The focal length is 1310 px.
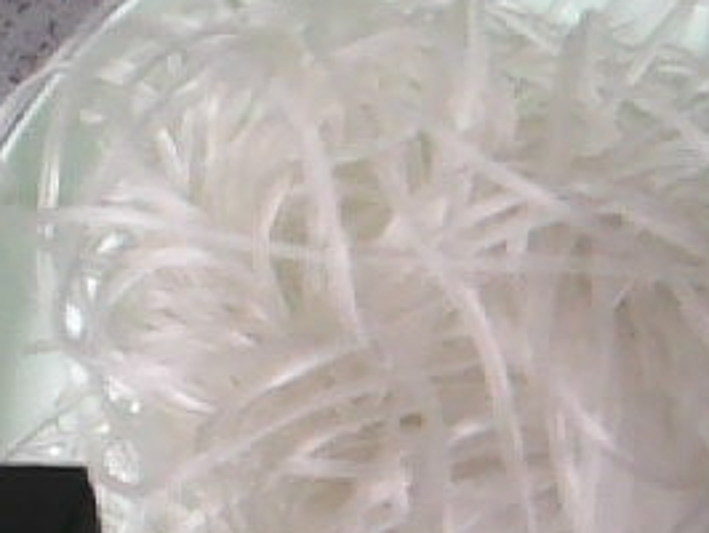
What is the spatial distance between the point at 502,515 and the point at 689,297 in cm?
3.6

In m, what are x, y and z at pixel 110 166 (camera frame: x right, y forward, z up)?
(-0.041, 0.221, 0.017)

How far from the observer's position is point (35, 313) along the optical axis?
0.221m

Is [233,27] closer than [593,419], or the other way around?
[593,419]

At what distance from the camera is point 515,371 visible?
16.0 cm

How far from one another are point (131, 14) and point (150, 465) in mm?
75

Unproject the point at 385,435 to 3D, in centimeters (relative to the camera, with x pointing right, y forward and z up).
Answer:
(0.4, 16.5, -2.1)

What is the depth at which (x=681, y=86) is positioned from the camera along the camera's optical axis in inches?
7.94

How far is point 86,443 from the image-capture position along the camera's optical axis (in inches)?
8.31

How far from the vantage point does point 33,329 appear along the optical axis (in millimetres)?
220

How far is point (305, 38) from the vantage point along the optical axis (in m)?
0.214

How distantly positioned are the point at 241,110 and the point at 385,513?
0.260ft

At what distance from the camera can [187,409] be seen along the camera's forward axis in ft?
0.627

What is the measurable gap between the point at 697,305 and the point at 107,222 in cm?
9.6

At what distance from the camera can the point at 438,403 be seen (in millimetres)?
161

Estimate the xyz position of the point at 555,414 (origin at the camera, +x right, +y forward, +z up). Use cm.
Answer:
(2.4, 15.4, -1.7)

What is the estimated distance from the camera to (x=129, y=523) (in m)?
0.191
